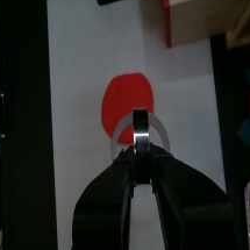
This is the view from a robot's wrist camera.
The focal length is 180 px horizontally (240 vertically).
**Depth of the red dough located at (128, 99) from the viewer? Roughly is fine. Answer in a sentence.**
The red dough located at (128, 99) has a depth from the camera of 293 mm.

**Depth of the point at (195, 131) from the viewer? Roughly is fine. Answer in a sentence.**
The point at (195, 131) has a depth from the camera of 271 mm.

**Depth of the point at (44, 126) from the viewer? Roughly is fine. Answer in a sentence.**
The point at (44, 126) has a depth from the camera of 333 mm.

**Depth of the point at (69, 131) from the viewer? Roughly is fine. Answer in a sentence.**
The point at (69, 131) has a depth from the camera of 316 mm.

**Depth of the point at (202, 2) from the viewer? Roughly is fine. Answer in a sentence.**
The point at (202, 2) has a depth from the camera of 208 mm.

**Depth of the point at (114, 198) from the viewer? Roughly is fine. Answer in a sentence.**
The point at (114, 198) has a depth from the camera of 77 mm.

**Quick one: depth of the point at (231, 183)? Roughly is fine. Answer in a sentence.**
The distance between the camera and the point at (231, 183) comes out to 256 mm.

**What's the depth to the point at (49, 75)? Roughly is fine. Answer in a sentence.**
From the viewpoint of this photo, the point at (49, 75) is 338 mm away.

